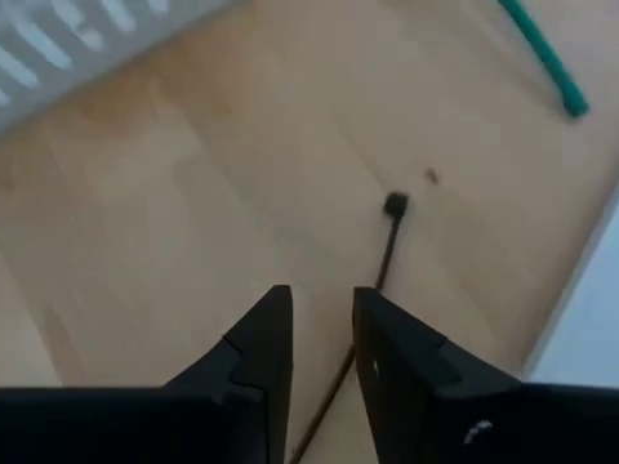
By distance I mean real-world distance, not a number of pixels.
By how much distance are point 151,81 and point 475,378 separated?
0.170m

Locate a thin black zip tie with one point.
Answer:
(396, 205)

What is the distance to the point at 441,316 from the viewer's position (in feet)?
0.462

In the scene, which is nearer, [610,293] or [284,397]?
[284,397]

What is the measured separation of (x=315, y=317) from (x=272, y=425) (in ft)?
0.252

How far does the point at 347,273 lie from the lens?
0.485 feet

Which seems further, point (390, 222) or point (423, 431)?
point (390, 222)

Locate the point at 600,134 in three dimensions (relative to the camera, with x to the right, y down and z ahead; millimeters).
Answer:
(100, -34, 152)

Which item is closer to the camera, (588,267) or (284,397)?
(284,397)

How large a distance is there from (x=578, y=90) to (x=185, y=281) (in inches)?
6.14

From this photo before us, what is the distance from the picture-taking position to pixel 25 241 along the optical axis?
0.534 ft

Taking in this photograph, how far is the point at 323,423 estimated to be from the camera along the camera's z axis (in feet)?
0.446

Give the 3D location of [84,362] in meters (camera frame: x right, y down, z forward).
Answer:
(-0.083, 0.048, 0.148)

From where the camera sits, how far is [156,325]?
149mm

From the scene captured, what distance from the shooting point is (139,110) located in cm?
17.4

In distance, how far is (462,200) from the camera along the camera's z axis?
151 mm

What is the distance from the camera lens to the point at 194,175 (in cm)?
16.3

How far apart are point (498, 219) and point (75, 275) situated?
0.157m
